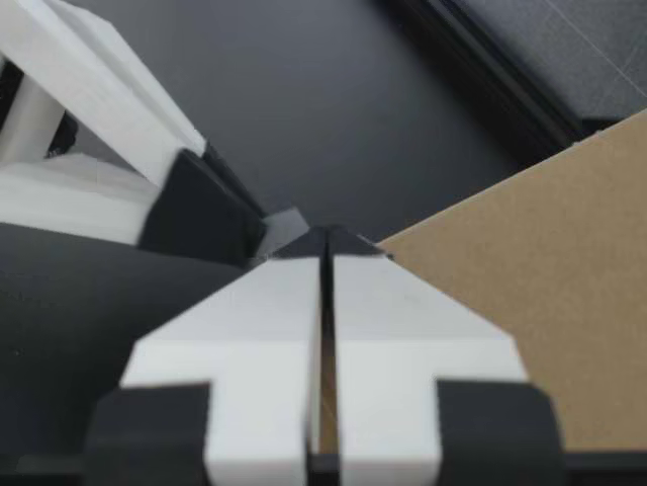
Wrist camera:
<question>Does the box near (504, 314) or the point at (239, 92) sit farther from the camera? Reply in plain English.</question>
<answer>Of the box near (504, 314) and the point at (239, 92), the one farther from the camera is the point at (239, 92).</answer>
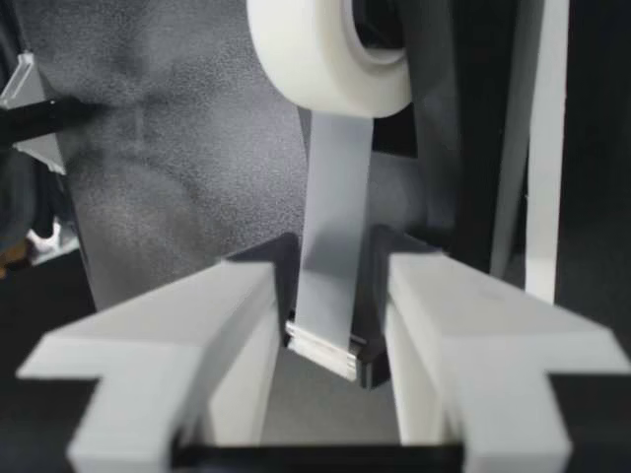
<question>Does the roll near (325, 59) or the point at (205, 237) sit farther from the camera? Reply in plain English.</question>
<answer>Of the roll near (325, 59) and the point at (205, 237), the one farther from the camera is the point at (205, 237).</answer>
